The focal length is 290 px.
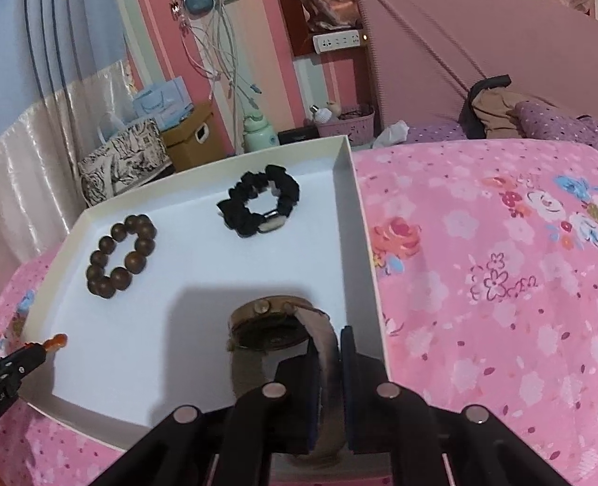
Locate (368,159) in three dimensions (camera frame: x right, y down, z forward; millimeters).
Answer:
(63, -79, 257)

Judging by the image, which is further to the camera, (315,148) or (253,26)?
(253,26)

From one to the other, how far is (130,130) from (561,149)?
80.5 cm

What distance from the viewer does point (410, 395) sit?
0.215ft

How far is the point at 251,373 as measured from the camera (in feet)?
0.403

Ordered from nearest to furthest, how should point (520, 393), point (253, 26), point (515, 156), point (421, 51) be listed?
point (520, 393), point (515, 156), point (421, 51), point (253, 26)

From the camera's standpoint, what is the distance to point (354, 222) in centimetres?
19.2

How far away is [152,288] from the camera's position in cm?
21.4

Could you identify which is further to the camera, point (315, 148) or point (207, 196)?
point (207, 196)

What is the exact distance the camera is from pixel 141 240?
0.773 ft

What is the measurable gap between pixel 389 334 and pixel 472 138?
81.1 cm

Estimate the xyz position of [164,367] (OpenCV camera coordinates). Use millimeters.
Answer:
(-90, 79, 162)

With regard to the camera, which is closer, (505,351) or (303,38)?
(505,351)

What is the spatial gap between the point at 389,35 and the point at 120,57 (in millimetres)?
895

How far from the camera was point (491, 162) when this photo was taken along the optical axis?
21.3 cm

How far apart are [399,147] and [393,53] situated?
64.2cm

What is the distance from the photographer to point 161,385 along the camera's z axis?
15.4 centimetres

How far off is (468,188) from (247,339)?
0.628 feet

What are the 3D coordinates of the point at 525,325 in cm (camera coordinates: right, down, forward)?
(12.0, 4.3, 11.5)

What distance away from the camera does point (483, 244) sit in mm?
157

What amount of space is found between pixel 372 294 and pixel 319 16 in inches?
37.50

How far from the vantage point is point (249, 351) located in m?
0.124

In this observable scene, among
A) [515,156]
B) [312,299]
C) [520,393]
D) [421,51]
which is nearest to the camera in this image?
[520,393]
